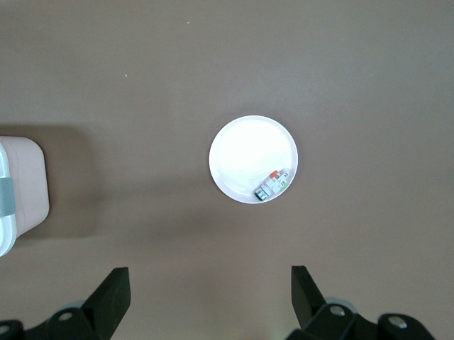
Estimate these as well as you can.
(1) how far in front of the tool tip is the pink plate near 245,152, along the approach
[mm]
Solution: approx. 426 millimeters
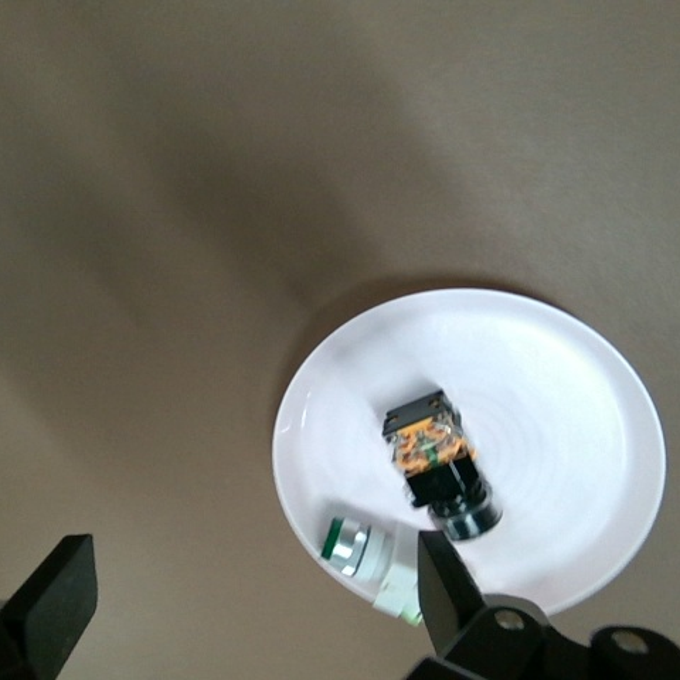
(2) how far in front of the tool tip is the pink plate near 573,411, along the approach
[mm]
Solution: approx. 97 millimeters
